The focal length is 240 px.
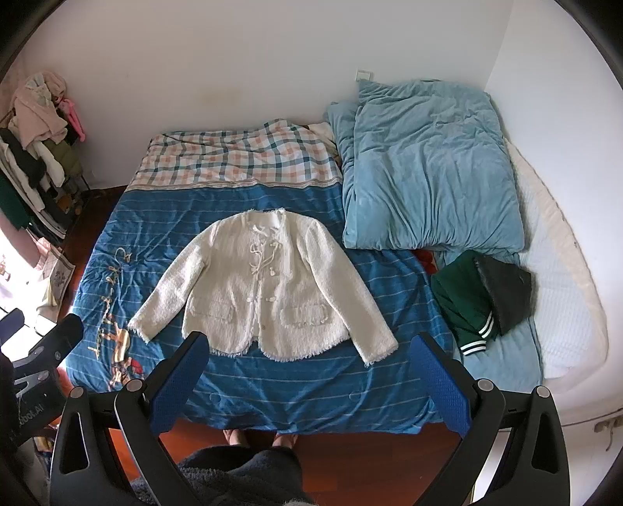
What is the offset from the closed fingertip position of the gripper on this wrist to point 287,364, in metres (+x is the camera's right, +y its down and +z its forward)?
(-0.069, 0.271, 0.549)

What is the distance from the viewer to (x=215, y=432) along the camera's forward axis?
0.89 metres

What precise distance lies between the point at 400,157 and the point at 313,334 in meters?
0.81

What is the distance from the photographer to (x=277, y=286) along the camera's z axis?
2.672 ft

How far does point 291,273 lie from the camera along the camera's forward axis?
0.84m

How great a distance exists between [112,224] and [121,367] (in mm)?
692

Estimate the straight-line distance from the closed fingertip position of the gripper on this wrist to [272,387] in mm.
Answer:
612

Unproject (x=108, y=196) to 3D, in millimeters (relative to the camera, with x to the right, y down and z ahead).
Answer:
(-1855, -601, 1559)

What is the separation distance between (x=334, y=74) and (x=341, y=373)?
1.42 m

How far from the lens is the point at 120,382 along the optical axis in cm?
54.5

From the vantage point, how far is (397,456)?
88.6 centimetres

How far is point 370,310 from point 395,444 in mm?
829

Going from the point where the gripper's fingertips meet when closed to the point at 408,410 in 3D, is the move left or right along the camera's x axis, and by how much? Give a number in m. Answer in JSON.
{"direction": "right", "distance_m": 0.315}

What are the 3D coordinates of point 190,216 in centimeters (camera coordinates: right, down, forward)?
(-52.1, -19.6, 93.7)

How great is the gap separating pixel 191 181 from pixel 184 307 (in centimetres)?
66.1

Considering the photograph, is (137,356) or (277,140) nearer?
(137,356)

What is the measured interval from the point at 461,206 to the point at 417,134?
443mm

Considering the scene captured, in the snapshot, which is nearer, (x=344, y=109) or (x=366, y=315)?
(x=366, y=315)

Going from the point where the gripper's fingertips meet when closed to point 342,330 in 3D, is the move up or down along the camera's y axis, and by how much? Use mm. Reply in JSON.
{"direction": "down", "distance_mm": 180}

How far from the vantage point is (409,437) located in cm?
93.5

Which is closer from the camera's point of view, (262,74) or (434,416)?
(434,416)

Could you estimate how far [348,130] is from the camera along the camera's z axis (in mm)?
1086

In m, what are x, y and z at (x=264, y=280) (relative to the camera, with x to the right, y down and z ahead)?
(-0.160, 0.061, 0.820)

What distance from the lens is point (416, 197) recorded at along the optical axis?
0.85 m

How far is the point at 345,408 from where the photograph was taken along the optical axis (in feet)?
2.02
